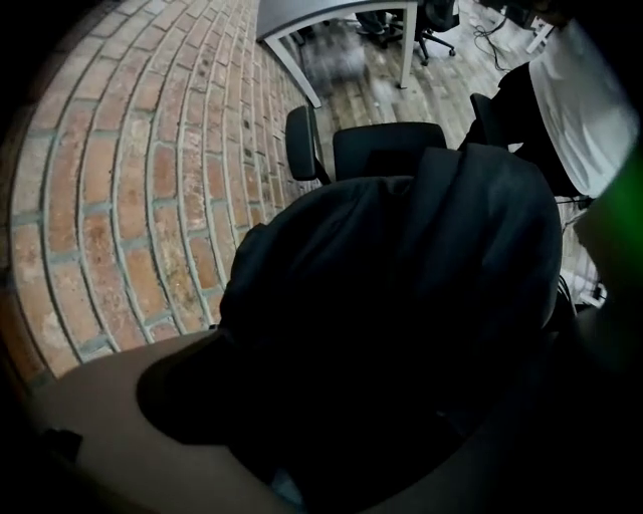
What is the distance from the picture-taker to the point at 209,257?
0.262m

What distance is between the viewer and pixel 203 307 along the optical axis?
9.29 inches

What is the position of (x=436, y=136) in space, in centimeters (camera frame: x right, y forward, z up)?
(45.2, 42.4, 47.9)

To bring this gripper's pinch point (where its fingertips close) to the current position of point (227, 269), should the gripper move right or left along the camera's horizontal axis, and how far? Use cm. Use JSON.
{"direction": "left", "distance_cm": 21.6}

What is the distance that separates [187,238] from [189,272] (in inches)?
2.44

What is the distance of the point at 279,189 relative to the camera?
0.518 metres

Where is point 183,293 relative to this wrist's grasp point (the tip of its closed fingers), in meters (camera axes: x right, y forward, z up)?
(-0.249, 0.094, -0.012)

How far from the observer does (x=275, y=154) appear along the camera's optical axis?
50.2 cm

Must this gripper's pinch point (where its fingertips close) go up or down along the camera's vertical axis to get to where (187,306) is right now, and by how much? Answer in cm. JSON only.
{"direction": "down", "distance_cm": 3.6}

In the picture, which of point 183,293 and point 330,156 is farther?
point 330,156

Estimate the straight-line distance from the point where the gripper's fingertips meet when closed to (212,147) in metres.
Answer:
0.429

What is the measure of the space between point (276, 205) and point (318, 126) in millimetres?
959

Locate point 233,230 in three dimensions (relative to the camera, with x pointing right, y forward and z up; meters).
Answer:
(-0.209, 0.325, 0.060)

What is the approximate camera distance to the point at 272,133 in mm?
480

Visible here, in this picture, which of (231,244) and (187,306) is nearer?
(187,306)

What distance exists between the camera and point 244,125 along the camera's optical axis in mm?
346

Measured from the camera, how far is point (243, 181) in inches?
14.06

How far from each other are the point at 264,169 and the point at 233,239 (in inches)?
10.73

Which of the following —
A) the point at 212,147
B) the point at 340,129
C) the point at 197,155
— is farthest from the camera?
the point at 340,129

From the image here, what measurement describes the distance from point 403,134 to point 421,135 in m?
0.074

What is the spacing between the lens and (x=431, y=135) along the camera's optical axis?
430 mm

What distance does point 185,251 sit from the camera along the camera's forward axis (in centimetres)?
21.6

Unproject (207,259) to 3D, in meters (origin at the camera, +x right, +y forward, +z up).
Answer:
(-0.227, 0.257, -0.007)

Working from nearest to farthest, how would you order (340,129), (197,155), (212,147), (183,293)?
1. (183,293)
2. (197,155)
3. (212,147)
4. (340,129)

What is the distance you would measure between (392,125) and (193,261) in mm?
792

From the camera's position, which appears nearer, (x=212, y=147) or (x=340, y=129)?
(x=212, y=147)

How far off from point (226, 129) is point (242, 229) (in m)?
0.279
